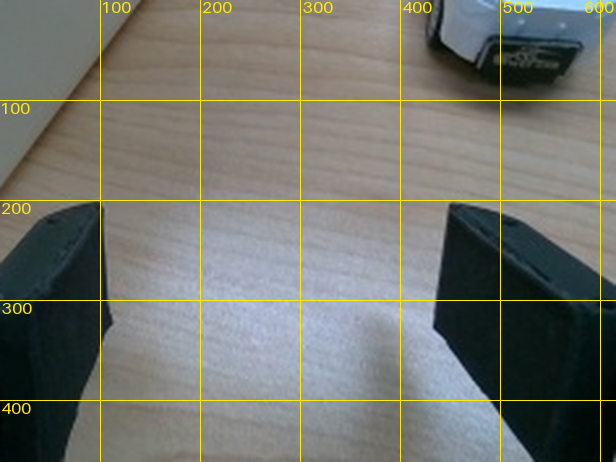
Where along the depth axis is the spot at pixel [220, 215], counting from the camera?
Estimated at 13.8 centimetres.
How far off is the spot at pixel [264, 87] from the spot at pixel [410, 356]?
Roughly 8.0 centimetres in a straight line.
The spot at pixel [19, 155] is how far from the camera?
13.4 centimetres.
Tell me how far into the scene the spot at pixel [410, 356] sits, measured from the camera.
Estimated at 12.8 centimetres.
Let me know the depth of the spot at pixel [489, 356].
Its depth is about 8.8 centimetres.
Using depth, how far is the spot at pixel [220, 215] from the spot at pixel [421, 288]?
Somewhere around 5.0 centimetres.
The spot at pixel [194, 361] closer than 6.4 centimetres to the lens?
No
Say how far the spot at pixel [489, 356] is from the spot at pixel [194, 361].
I'd say 6.2 centimetres.
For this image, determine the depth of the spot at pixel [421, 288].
Somewhere near 13.5 centimetres.
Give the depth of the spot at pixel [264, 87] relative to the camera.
It's 15.7 centimetres away.
